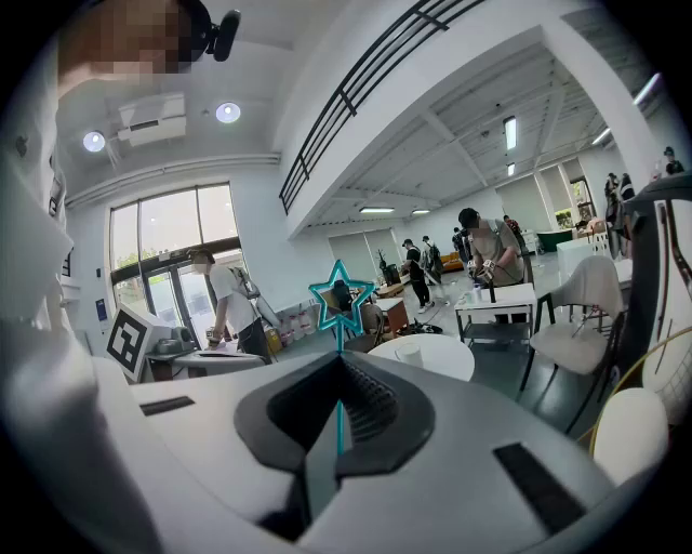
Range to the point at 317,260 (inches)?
183.0 inches
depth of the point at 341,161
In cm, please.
194.3 centimeters
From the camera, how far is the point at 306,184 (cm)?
278.5 centimeters
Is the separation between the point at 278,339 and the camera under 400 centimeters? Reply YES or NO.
YES
